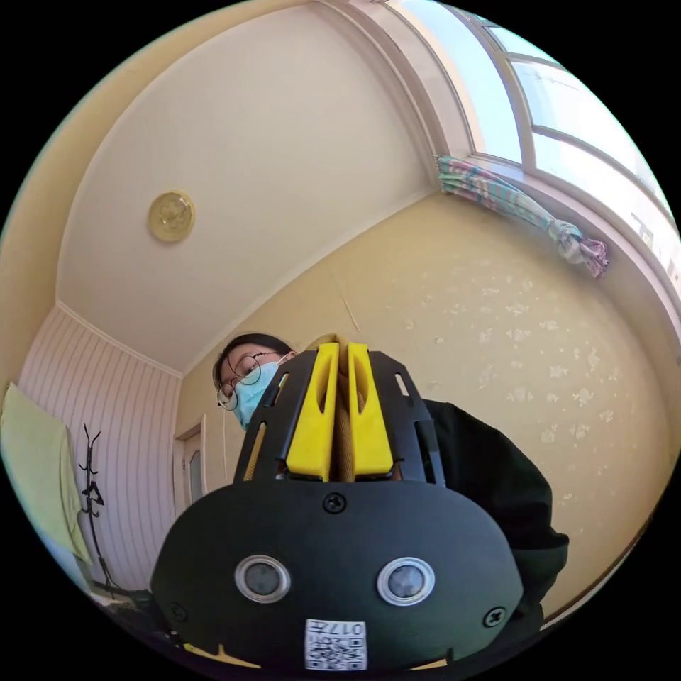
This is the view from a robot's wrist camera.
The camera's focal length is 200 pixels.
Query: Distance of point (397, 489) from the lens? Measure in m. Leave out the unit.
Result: 0.049
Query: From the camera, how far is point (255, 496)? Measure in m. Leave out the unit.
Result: 0.046
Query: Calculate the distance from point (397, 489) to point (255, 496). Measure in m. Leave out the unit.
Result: 0.042
